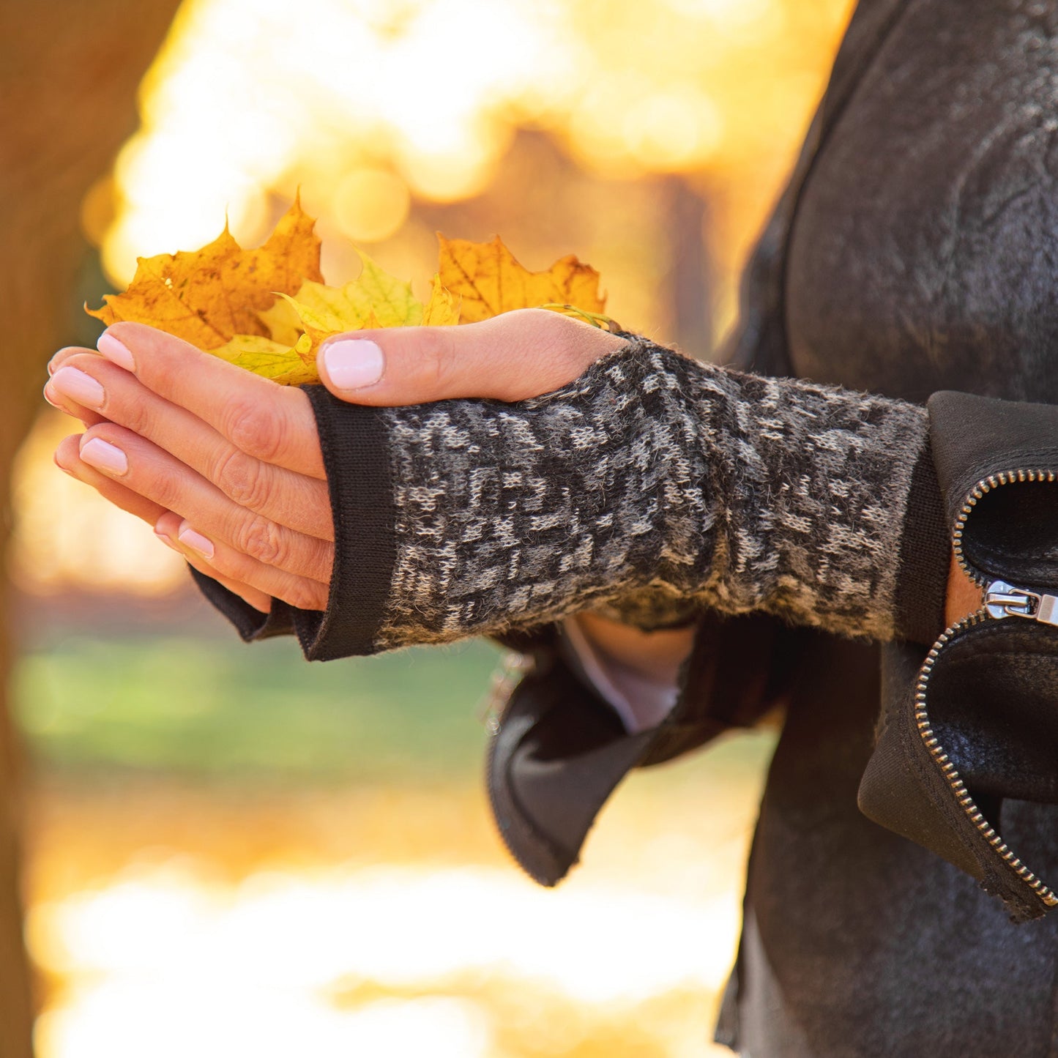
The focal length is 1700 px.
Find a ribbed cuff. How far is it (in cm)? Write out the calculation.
Location: (352, 530)
Endpoints: (348, 655), (356, 405)
Apparent span = √((356 - 348)² + (655 - 405)²) = 250 px
Actual span ≈ 6.7 cm
Depth = focal length × actual span / apparent span = 1700 × 6.7 / 250 = 45.6 cm
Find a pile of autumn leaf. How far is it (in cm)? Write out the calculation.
Location: (308, 311)
Endpoints: (88, 311), (596, 285)
Apparent span = √((596 - 88)² + (311 - 285)²) = 509 px
Actual span ≈ 16.0 cm
Depth = focal length × actual span / apparent span = 1700 × 16.0 / 509 = 53.4 cm
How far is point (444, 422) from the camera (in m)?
0.466
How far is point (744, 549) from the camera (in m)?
0.507
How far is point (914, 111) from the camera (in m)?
0.610
